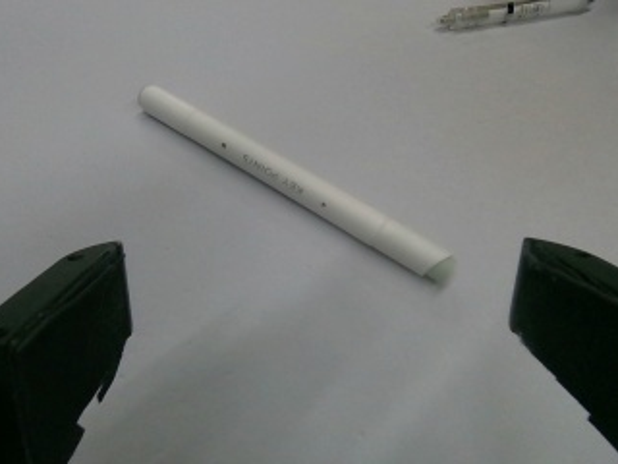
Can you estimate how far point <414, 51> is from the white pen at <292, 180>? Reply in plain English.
The white pen at <292, 180> and point <414, 51> sit about 14.3 cm from each other.

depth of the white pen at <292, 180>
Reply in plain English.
Judging by eye, the white pen at <292, 180> is 16.1 cm from the camera.

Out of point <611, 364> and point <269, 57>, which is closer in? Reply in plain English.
The nearer to the camera, of point <611, 364> and point <269, 57>, is point <611, 364>.

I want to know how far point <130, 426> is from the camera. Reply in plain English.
Seen from the camera, point <130, 426> lies at a depth of 11.1 cm.

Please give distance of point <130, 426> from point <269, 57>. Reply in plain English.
The real-world distance between point <130, 426> and point <269, 57> is approximately 18.7 cm.

